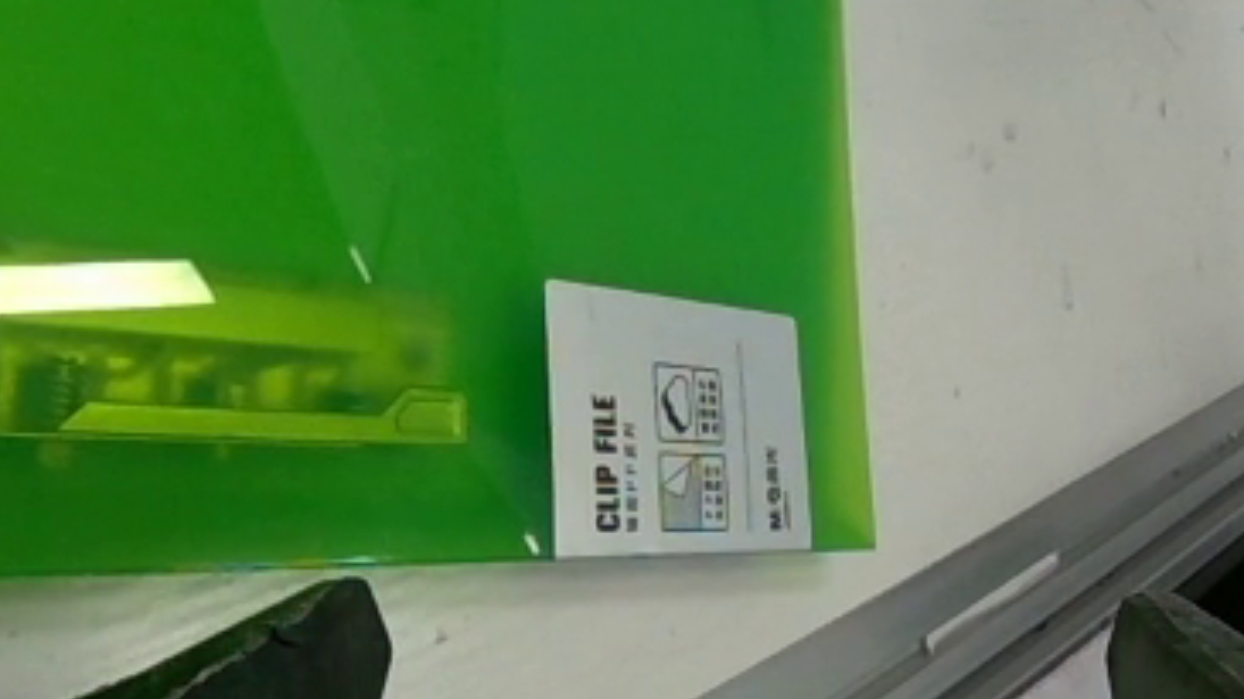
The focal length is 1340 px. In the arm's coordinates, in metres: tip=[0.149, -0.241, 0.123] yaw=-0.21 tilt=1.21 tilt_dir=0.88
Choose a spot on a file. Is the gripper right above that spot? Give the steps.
File: pixel (274, 83)
Where the gripper would land: (265, 609)
Gap right in the picture ≈ -0.004 m
Gap up in the picture ≈ 0.086 m
Picture right, in the arm's axes = (cos(yaw), sin(yaw)) = (cos(-0.21), sin(-0.21)) = (0.978, -0.208)
Picture up, in the arm's axes = (-sin(yaw), cos(yaw)) = (0.208, 0.978)
Move = gap right × picture right + gap up × picture up = -0.004 × (0.978, -0.208) + 0.086 × (0.208, 0.978) = (0.014, 0.085) m
New position = tip + move = (0.149, -0.241) + (0.014, 0.085) = (0.163, -0.156) m
Distance to move = √(0.014² + 0.085²) = 0.086 m
Lined up (within 0.02 m)? 0.086 ≥ 0.02, so no
